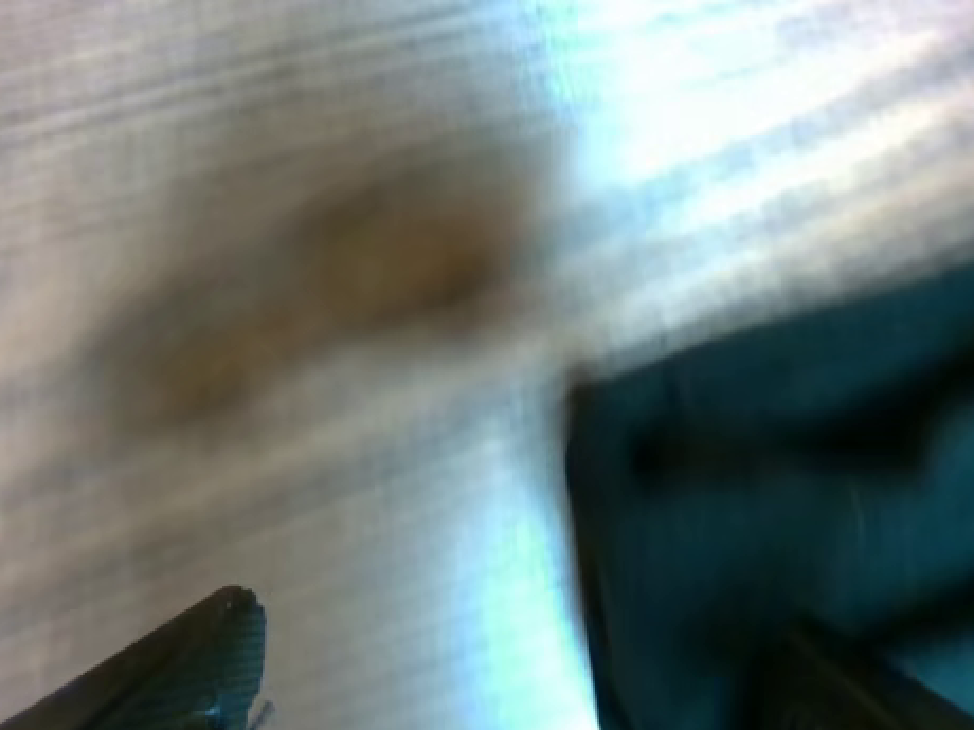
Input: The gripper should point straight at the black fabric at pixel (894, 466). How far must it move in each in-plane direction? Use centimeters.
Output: 6.8 cm right; 0.6 cm up
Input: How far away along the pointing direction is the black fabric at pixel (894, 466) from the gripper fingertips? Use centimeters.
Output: 3.1 cm
